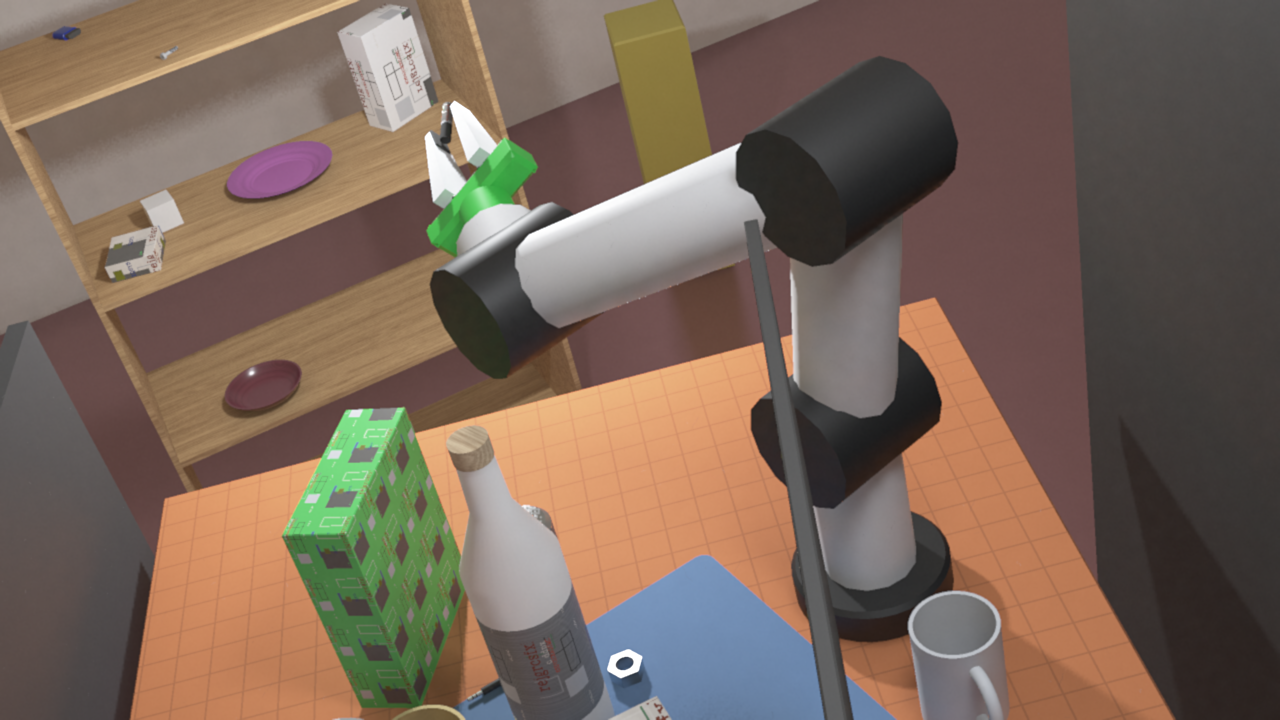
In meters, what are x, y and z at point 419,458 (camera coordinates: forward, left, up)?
(1.338, 0.187, -0.083)

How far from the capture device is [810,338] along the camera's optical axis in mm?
1118

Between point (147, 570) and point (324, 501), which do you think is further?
point (147, 570)

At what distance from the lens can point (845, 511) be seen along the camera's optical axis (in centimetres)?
122.1

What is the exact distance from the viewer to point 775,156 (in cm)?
100.6

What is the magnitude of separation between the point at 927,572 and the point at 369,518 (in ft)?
1.466

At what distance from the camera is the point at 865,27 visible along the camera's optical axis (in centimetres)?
378.2

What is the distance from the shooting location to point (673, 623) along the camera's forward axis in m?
1.329

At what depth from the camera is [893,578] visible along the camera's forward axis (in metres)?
1.265

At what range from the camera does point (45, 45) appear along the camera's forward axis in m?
2.271

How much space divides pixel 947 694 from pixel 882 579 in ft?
0.451

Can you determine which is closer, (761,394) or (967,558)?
(967,558)

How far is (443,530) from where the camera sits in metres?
1.379

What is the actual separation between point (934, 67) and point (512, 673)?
8.673 ft

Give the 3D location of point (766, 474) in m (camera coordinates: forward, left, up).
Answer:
(1.460, -0.117, -0.106)

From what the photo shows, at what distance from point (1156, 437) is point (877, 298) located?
0.583 m

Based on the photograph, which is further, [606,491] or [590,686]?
[606,491]
